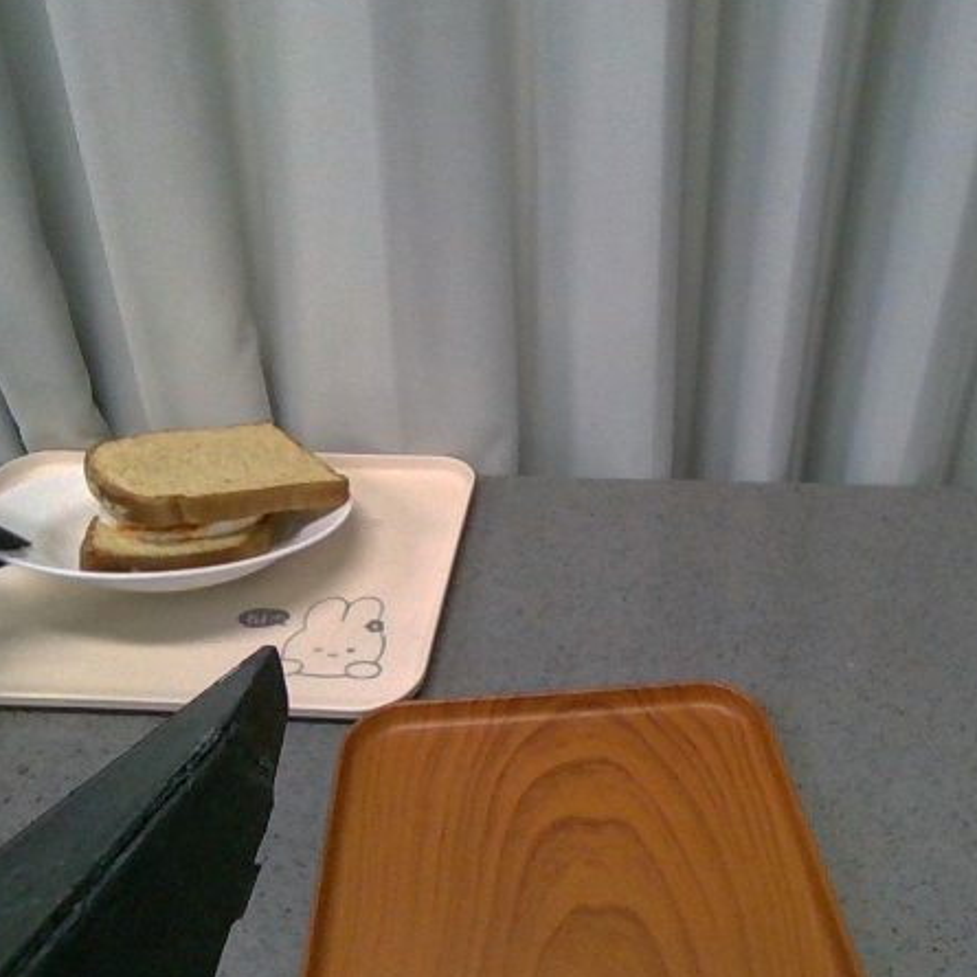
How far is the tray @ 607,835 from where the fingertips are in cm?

Estimated at 33.8 cm.

